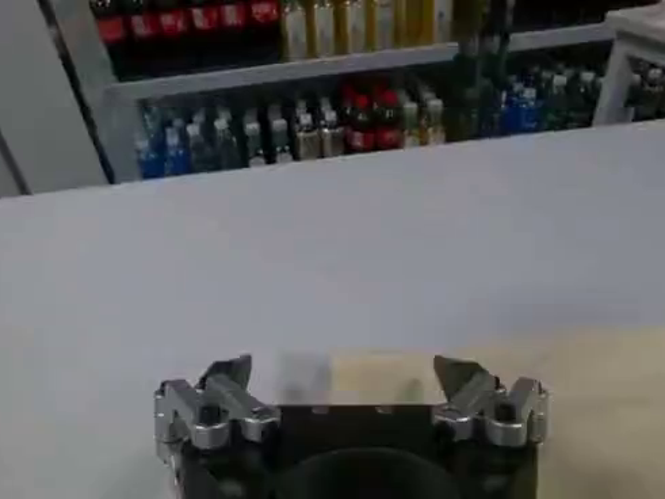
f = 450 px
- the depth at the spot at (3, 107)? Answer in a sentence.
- The distance from the camera to the spot at (3, 107) is 162.6cm.
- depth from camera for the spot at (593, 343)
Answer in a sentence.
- Seen from the camera, the spot at (593, 343) lies at a depth of 25.0cm.
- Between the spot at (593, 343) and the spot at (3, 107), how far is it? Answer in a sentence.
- In the real scene, the spot at (3, 107) and the spot at (593, 343) are separated by 203.3cm, point to point.
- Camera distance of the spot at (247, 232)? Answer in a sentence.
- Along the camera's viewing axis, the spot at (247, 232) is 36.6cm out.
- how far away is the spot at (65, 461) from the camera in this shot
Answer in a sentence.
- From the lens, the spot at (65, 461) is about 21.0cm away.
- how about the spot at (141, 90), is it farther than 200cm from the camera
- no
